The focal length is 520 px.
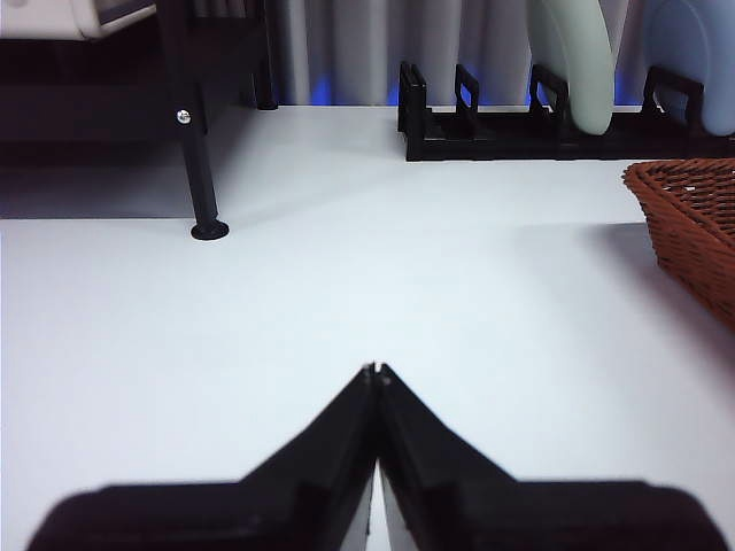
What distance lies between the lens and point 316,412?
0.257 metres

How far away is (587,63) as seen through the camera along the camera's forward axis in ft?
1.621

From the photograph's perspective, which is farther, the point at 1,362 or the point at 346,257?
the point at 346,257

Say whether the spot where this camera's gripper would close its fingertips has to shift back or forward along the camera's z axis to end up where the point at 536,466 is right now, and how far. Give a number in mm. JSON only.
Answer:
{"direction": "forward", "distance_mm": 102}

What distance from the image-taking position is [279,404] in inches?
10.28

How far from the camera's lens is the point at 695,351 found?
0.990 ft

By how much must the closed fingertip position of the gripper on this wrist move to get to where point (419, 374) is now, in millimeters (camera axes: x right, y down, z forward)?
(24, 27, 149)

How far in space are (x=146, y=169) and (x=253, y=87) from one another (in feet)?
0.817

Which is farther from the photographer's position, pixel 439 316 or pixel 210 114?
pixel 210 114

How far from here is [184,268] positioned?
0.366 metres

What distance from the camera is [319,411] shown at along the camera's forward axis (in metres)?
0.258

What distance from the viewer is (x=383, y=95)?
0.742 m

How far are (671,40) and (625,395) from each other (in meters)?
0.486

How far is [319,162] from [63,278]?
271 millimetres

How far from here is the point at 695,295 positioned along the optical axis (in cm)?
33.8

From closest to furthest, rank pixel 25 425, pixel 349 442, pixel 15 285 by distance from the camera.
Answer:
1. pixel 349 442
2. pixel 25 425
3. pixel 15 285

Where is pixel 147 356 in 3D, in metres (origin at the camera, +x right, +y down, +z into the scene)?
(-0.126, 0.044, 0.289)

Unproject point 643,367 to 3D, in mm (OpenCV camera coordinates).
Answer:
(148, 51, 289)

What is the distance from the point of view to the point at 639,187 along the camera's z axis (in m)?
0.348

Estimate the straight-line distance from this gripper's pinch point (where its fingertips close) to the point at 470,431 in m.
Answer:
0.135

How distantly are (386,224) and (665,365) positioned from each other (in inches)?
8.83

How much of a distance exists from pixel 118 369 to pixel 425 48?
613mm

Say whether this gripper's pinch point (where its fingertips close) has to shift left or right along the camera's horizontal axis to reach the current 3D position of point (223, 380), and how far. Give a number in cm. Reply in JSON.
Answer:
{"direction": "left", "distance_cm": 8.0}

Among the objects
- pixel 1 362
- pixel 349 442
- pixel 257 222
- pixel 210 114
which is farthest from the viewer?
pixel 257 222

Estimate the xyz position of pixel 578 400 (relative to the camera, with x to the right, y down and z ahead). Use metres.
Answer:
(0.104, 0.064, 0.268)

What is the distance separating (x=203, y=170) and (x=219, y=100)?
0.075 metres
